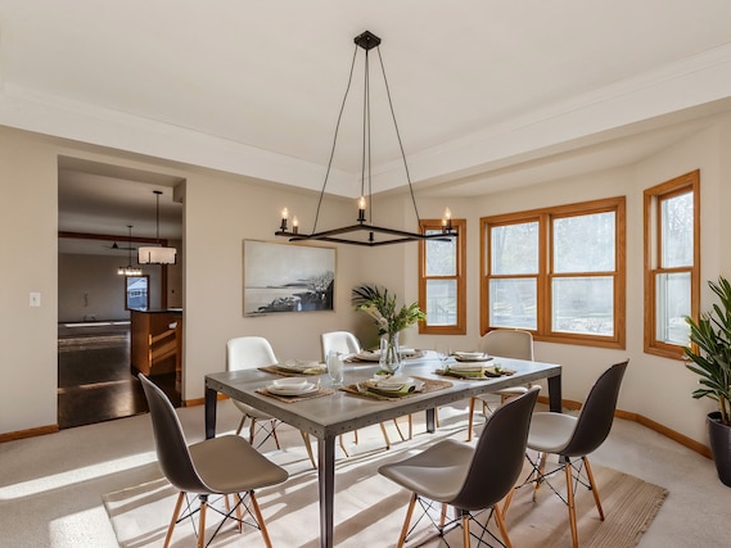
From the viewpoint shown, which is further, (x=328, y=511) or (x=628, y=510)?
(x=628, y=510)

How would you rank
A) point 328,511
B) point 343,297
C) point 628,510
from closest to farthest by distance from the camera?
point 328,511 → point 628,510 → point 343,297

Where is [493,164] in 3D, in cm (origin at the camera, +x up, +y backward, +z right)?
(104, -417, 123)

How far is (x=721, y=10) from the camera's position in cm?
234

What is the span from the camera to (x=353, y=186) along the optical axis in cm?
555

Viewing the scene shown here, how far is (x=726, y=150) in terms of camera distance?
3055 mm

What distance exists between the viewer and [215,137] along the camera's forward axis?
428 cm

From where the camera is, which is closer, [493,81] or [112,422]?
[493,81]

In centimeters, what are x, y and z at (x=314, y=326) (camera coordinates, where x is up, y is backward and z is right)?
(-65, -541, -63)

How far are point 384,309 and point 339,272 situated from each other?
89 centimetres

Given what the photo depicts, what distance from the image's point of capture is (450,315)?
5.44 m

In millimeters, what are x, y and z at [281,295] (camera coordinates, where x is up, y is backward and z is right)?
(-254, -5083, -969)

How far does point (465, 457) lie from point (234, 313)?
3.31 m

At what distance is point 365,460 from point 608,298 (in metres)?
2.98

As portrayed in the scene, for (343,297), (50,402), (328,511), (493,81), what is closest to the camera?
(328,511)

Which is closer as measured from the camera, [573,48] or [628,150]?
[573,48]

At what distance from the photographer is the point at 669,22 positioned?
2.45 metres

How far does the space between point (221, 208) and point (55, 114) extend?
5.31ft

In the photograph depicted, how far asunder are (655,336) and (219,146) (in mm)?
4485

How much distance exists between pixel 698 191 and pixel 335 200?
377 cm

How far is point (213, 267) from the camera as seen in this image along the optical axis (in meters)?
4.62

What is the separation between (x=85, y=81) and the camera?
124 inches

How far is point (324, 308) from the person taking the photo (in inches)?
215
